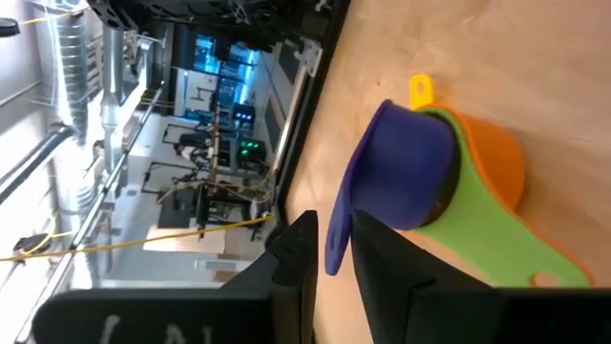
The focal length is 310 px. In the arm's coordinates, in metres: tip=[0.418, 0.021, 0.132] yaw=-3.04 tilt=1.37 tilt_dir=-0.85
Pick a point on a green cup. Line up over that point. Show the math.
Green cup: pixel (477, 229)
Going straight down, the gripper lands at: (533, 256)
Error right in the image ≈ -0.015 m
Error up in the image ≈ 0.017 m
Image right, in the arm's axes = (cos(yaw), sin(yaw)) = (cos(-3.04), sin(-3.04)) = (-0.995, -0.101)
Image up, in the arm's axes = (-sin(yaw), cos(yaw)) = (0.101, -0.995)
Move = error right * image right + error up * image up = -0.015 * (-0.995, -0.101) + 0.017 * (0.101, -0.995) = (0.017, -0.015) m
Target = tip + move = (0.418, 0.021) + (0.017, -0.015) = (0.435, 0.006) m
Distance to move = sqrt(0.017^2 + (-0.015)^2) = 0.023 m
Already lined up (within 0.02 m)? 0.023 >= 0.02, so no
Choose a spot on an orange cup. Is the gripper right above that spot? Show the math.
Orange cup: pixel (501, 163)
Going straight down, the gripper lands at: (533, 256)
Error right in the image ≈ -0.004 m
Error up in the image ≈ 0.054 m
Image right, in the arm's axes = (cos(yaw), sin(yaw)) = (cos(-3.04), sin(-3.04)) = (-0.995, -0.101)
Image up, in the arm's axes = (-sin(yaw), cos(yaw)) = (0.101, -0.995)
Move = error right * image right + error up * image up = -0.004 * (-0.995, -0.101) + 0.054 * (0.101, -0.995) = (0.009, -0.053) m
Target = tip + move = (0.418, 0.021) + (0.009, -0.053) = (0.427, -0.032) m
Distance to move = sqrt(0.009^2 + (-0.053)^2) = 0.054 m
Lined up (within 0.02 m)? 0.054 >= 0.02, so no
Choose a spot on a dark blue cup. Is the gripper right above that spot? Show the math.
Dark blue cup: pixel (406, 177)
Going straight down, the gripper lands at: (533, 256)
Error right in the image ≈ -0.013 m
Error up in the image ≈ 0.039 m
Image right, in the arm's axes = (cos(yaw), sin(yaw)) = (cos(-3.04), sin(-3.04)) = (-0.995, -0.101)
Image up, in the arm's axes = (-sin(yaw), cos(yaw)) = (0.101, -0.995)
Move = error right * image right + error up * image up = -0.013 * (-0.995, -0.101) + 0.039 * (0.101, -0.995) = (0.017, -0.037) m
Target = tip + move = (0.418, 0.021) + (0.017, -0.037) = (0.435, -0.016) m
Distance to move = sqrt(0.017^2 + (-0.037)^2) = 0.041 m
Lined up (within 0.02 m)? 0.041 >= 0.02, so no
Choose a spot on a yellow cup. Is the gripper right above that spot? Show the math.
Yellow cup: pixel (419, 91)
Going straight down, the gripper lands at: (533, 256)
Error right in the image ≈ -0.053 m
Error up in the image ≈ 0.168 m
Image right, in the arm's axes = (cos(yaw), sin(yaw)) = (cos(-3.04), sin(-3.04)) = (-0.995, -0.101)
Image up, in the arm's axes = (-sin(yaw), cos(yaw)) = (0.101, -0.995)
Move = error right * image right + error up * image up = -0.053 * (-0.995, -0.101) + 0.168 * (0.101, -0.995) = (0.070, -0.162) m
Target = tip + move = (0.418, 0.021) + (0.070, -0.162) = (0.488, -0.141) m
Distance to move = sqrt(0.070^2 + (-0.162)^2) = 0.176 m
Lined up (within 0.02 m)? 0.176 >= 0.02, so no
